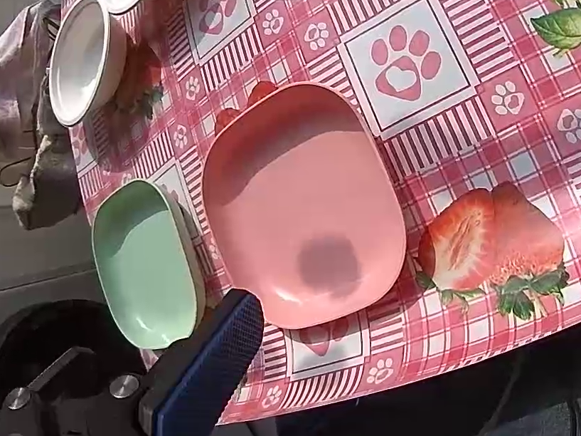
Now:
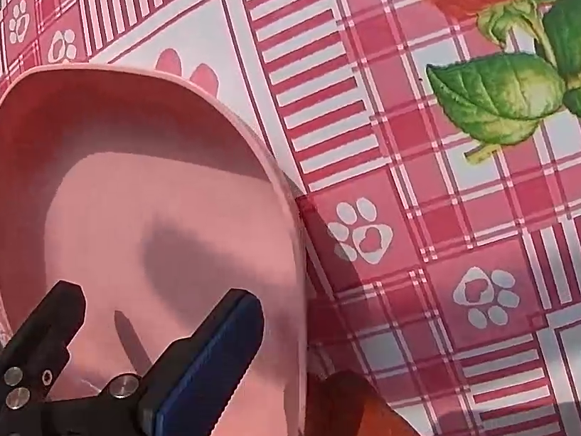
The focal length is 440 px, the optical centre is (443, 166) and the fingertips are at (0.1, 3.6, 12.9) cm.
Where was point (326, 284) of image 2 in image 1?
[492, 129]
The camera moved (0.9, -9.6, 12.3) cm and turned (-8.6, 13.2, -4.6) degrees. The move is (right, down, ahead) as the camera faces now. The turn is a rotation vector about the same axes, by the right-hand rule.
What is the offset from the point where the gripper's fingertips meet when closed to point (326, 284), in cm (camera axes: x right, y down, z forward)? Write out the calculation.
Same point in image 1: (492, 129)
Lens distortion: small
Without the rotation = (492, 129) rotated by (8.6, -13.2, 4.6) degrees = (396, 61)
Disparity in y = 61 - 284 = -223 px
Pixels from centre = 61 - 166 = -105 px
Depth = (focal length * move down - pixels from centre * move ahead) / disparity = (440 * (-9.6) - (-105) * 12.3) / (-223) = (-4224 - (-1291.5)) / (-223) = -2932.5 / (-223) = 13.2 cm
Right of the camera: about -3.6 cm
Down from the camera: about 3.7 cm
From the fingertips = (right, down, depth) - fingertips = (-3.6, 3.7, 13.2) - (0.1, 3.6, 12.9) = (-3.7, 0.1, 0.3) cm
Would the fingertips close on that exact spot? maybe
